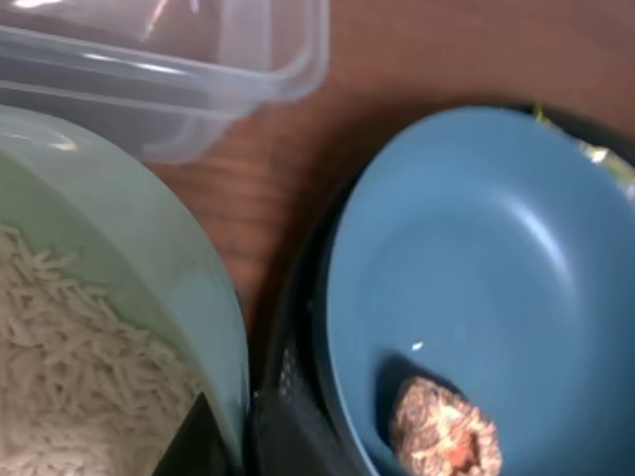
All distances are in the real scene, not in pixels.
The distance of the point at column 477, row 236 from the point at column 318, row 230 is about 0.100 metres.
In this image, the depth of the point at column 318, row 230 is roughly 0.273 metres.
From the camera's viewpoint, the farther of the point at column 221, row 185 and the point at column 478, row 248 is the point at column 478, row 248.
The estimated distance from the point at column 478, row 248 to the point at column 588, row 166 is 0.068 metres.
The z-distance from the camera to the point at column 477, row 236 is 0.328 metres.
